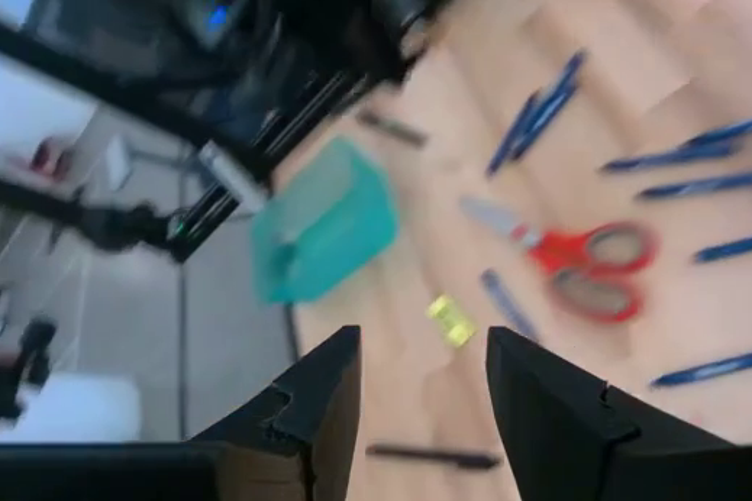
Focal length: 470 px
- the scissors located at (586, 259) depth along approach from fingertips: 24.4 cm
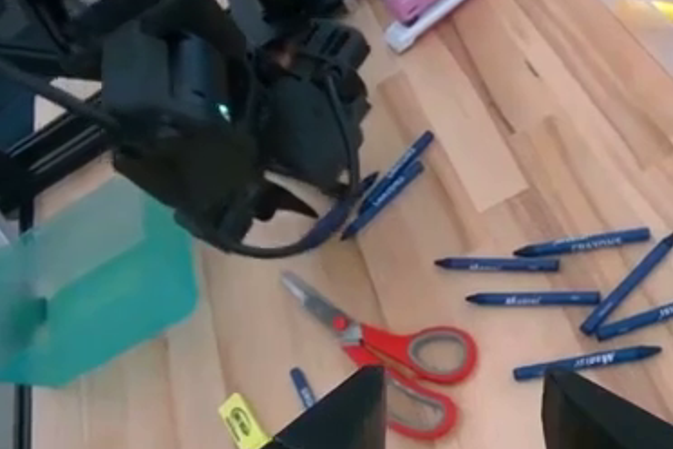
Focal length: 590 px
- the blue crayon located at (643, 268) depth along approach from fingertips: 25.0 cm
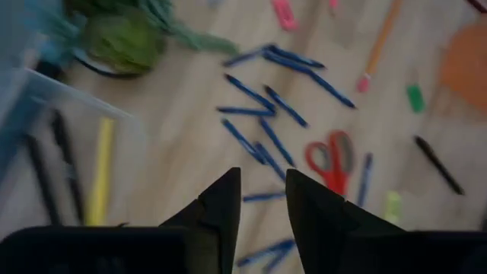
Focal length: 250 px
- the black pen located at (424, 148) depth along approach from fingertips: 29.9 cm
